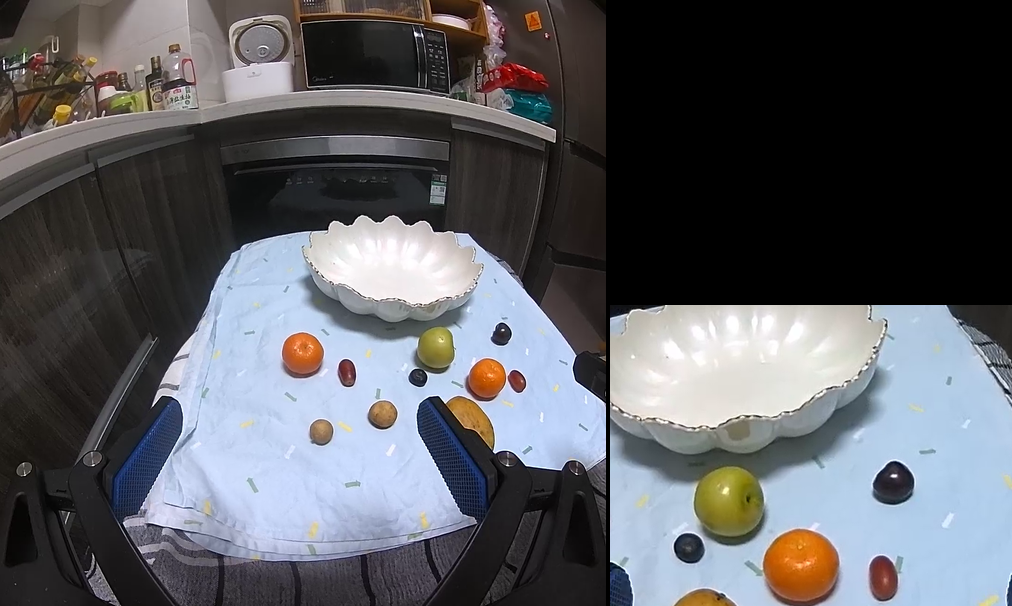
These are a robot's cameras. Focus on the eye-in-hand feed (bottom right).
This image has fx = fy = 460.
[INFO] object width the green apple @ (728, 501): 4.8 cm
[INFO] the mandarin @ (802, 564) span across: 4.6 cm
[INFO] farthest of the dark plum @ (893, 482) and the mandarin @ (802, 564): the dark plum
